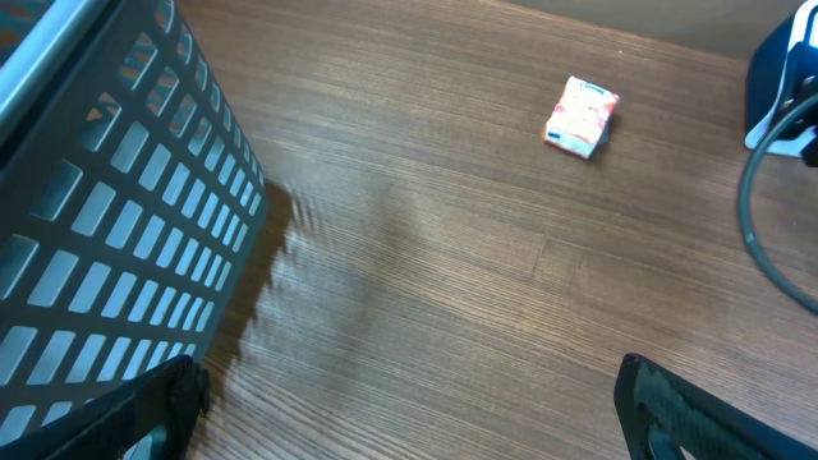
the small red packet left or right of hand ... Right
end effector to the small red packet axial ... 34.0 cm
